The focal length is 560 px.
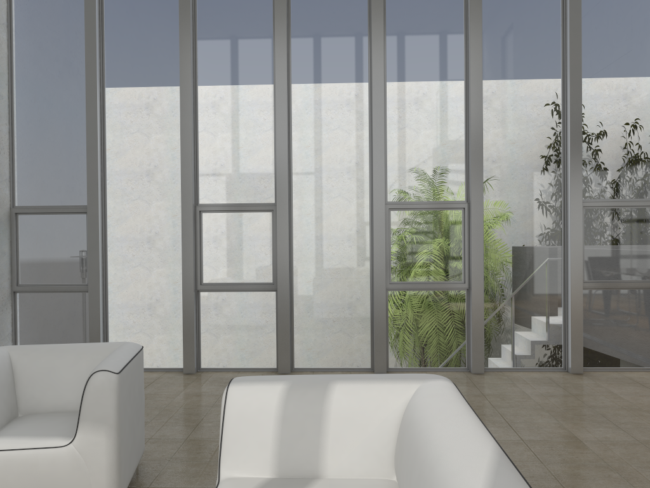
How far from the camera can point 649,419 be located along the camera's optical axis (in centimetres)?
394

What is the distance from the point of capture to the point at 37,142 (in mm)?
5536

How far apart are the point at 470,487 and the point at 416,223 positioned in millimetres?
4188

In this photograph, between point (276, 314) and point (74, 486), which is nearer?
point (74, 486)

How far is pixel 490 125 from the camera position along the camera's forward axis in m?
5.36

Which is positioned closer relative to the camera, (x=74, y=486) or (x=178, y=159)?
(x=74, y=486)

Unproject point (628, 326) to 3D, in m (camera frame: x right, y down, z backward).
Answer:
(2.87, 0.78, -5.33)

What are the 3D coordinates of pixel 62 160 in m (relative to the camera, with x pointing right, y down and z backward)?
(-2.58, -0.82, -5.53)

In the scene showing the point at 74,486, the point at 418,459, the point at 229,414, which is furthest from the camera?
the point at 74,486

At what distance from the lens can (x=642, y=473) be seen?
3040 mm

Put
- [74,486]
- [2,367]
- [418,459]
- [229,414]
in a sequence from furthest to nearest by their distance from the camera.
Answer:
[2,367]
[74,486]
[229,414]
[418,459]

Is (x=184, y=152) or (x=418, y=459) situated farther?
(x=184, y=152)

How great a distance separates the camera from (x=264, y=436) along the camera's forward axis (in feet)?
7.20

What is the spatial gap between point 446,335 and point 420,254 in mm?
819

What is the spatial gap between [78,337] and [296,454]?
4087mm

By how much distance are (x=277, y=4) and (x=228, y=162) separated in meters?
1.56

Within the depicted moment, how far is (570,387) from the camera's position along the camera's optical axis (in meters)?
4.78

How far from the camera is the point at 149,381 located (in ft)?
16.8

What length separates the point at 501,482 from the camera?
131 centimetres

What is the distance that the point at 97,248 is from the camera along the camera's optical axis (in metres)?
5.41

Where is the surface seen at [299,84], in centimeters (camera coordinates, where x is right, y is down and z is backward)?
(-25, -154, -543)

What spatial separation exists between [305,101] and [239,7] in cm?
111

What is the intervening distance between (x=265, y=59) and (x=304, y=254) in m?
1.92
